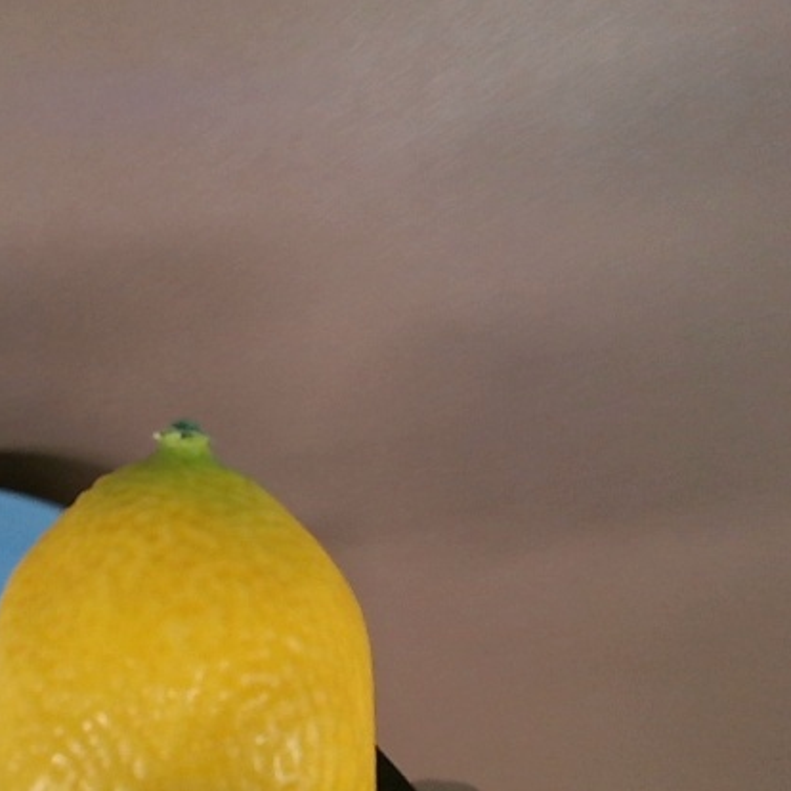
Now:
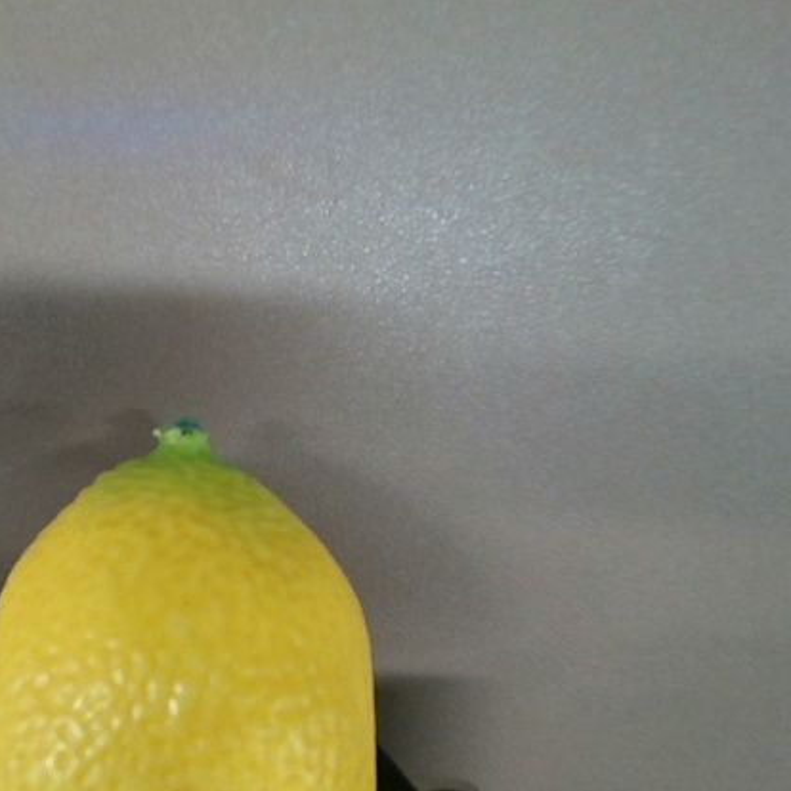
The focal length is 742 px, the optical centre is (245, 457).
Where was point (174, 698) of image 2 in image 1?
moved
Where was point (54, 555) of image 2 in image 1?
moved
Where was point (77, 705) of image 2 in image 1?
moved
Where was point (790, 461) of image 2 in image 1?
out of view
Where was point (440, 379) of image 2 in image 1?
out of view
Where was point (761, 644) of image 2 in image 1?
out of view
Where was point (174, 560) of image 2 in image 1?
moved
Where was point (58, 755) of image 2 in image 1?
moved
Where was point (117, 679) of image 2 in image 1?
moved
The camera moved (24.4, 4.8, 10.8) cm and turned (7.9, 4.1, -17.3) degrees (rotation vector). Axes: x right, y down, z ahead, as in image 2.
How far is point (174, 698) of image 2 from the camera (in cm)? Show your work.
Match in image 1: it moved, so can't triangulate
Estimated depth ≈ 9.2 cm
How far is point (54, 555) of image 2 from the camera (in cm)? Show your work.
Match in image 1: it moved, so can't triangulate
Estimated depth ≈ 10.7 cm
